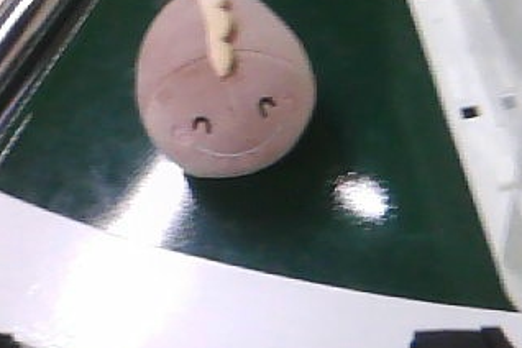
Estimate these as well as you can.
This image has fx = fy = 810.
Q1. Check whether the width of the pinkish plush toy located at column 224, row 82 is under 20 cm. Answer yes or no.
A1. Yes.

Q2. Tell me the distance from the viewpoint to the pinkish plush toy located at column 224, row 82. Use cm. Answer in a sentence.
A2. The pinkish plush toy located at column 224, row 82 appears at a camera distance of 34.4 cm.

